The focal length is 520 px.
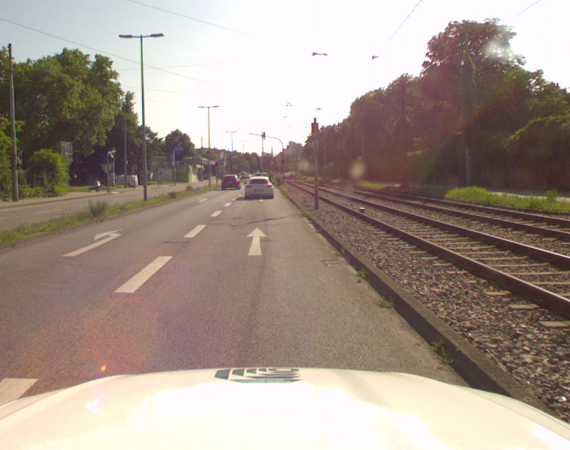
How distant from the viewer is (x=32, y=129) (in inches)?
2491

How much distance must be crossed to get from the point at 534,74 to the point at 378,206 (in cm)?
2274

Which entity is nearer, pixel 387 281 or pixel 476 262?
pixel 387 281

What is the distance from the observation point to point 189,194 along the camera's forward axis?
36307 mm

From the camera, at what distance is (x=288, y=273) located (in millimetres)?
8029

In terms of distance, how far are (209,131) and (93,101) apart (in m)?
28.7

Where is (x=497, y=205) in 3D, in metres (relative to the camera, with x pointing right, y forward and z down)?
(8.04, 20.41, -0.81)

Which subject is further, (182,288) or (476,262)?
(476,262)

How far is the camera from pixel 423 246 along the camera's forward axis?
1020 centimetres

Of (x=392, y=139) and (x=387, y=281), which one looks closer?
(x=387, y=281)

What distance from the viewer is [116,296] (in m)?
6.60

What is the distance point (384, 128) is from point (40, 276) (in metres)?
64.6

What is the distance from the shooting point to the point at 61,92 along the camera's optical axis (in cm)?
7071

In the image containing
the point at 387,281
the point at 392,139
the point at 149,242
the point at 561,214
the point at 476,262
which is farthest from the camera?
the point at 392,139

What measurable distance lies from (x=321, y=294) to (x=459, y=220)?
31.7ft

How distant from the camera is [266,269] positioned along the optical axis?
836 cm

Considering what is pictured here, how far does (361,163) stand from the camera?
75.4 meters

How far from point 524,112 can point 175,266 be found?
3375cm

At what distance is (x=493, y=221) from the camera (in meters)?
14.4

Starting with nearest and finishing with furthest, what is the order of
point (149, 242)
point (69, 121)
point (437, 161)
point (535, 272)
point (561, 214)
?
1. point (535, 272)
2. point (149, 242)
3. point (561, 214)
4. point (437, 161)
5. point (69, 121)

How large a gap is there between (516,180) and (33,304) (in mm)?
30095

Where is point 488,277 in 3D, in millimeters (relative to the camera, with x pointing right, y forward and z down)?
(2648, 7111, 651)

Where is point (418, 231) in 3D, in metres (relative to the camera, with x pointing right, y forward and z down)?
(3.21, 13.03, 0.11)
